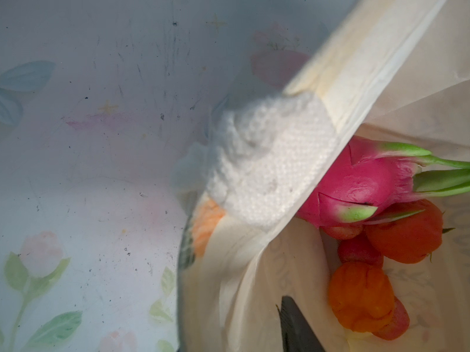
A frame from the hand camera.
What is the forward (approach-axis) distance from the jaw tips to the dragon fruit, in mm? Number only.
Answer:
78
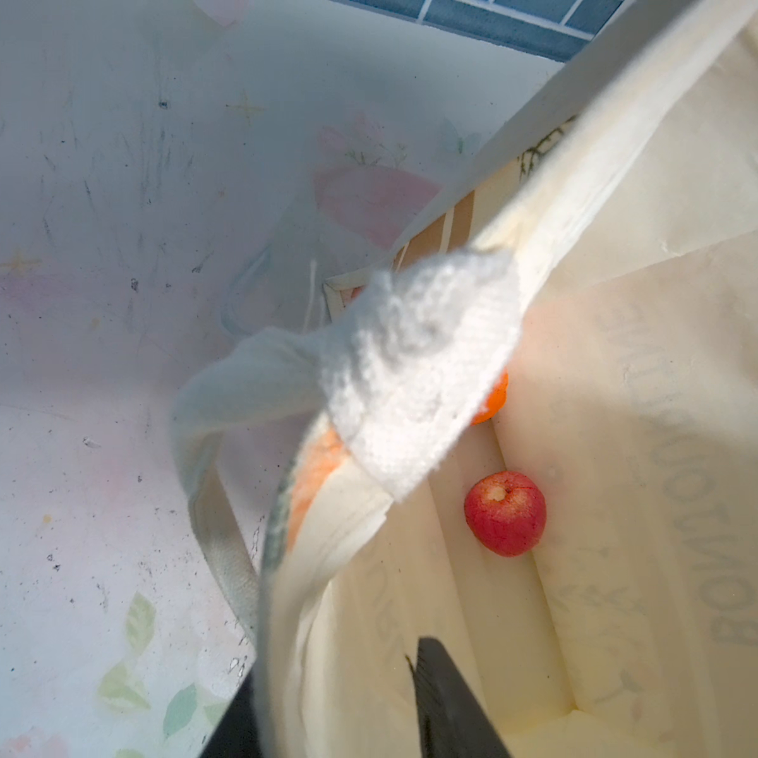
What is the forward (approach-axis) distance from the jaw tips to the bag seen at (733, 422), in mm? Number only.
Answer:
122
